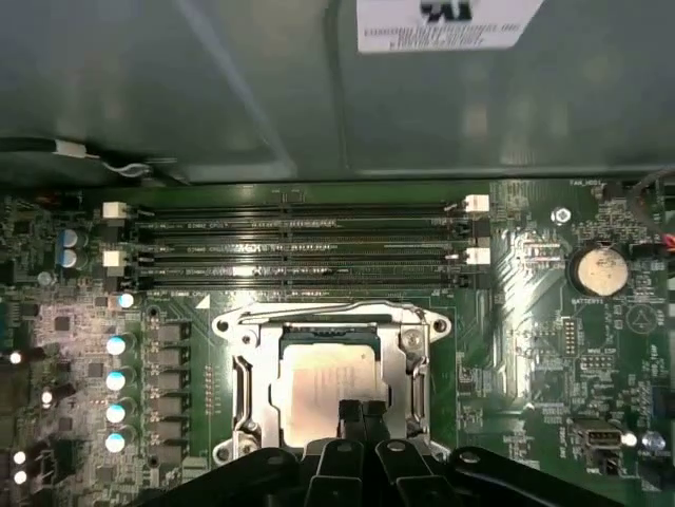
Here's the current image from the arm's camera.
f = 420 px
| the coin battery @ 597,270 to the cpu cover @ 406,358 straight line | 3.4 in |
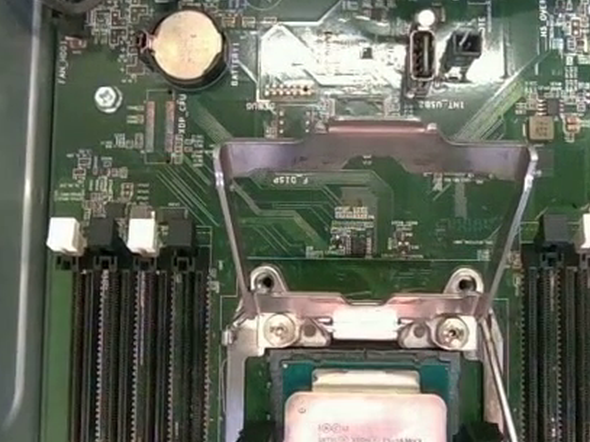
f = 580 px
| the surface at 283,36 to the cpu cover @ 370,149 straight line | 1.7 in |
